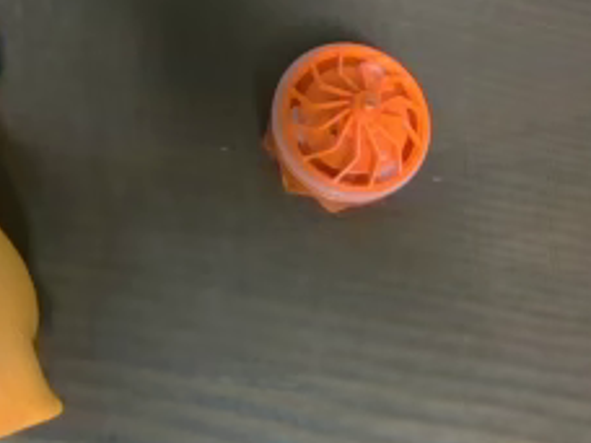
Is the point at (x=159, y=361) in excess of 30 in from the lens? no
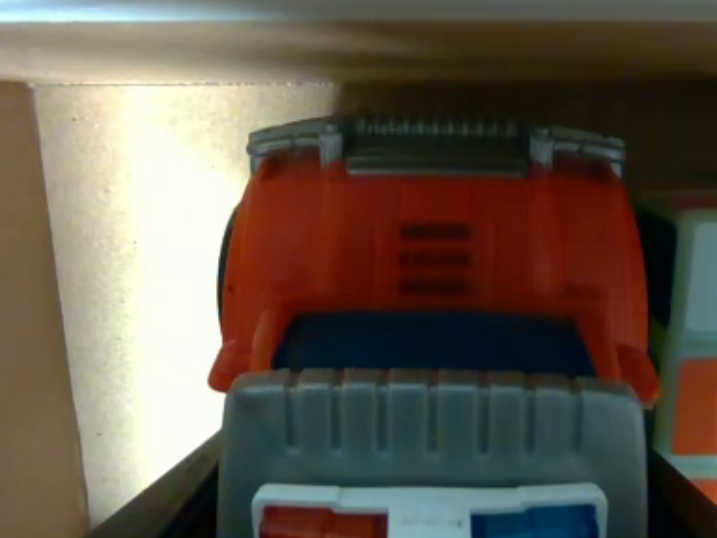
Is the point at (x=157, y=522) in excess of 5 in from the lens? no
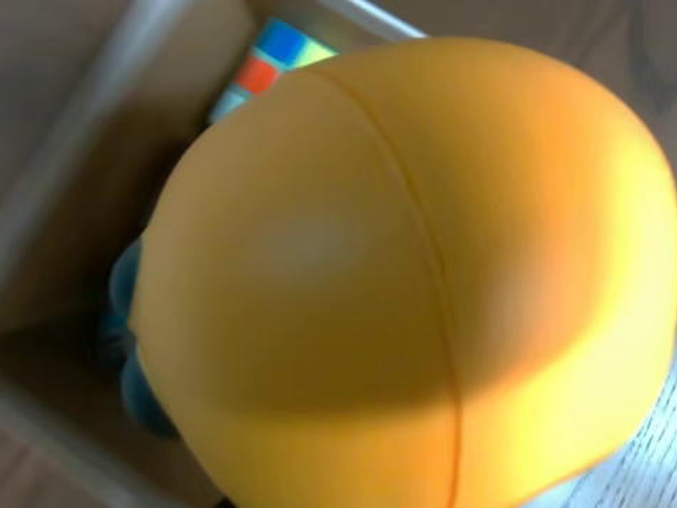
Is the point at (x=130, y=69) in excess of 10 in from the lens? no
